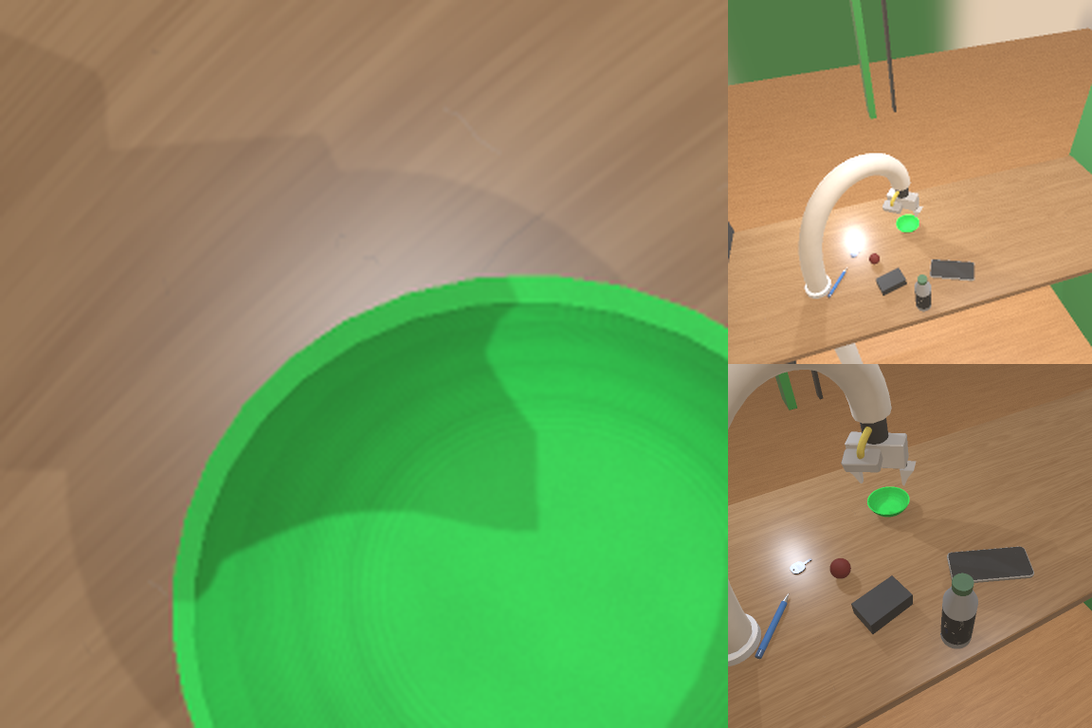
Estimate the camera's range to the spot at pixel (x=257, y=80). approx. 16.7 centimetres
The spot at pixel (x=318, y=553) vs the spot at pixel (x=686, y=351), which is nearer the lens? the spot at pixel (x=686, y=351)
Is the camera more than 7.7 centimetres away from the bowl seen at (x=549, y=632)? yes
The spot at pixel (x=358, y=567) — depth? approx. 16.7 centimetres
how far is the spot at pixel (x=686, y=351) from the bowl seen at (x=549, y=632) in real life approx. 5.0 centimetres
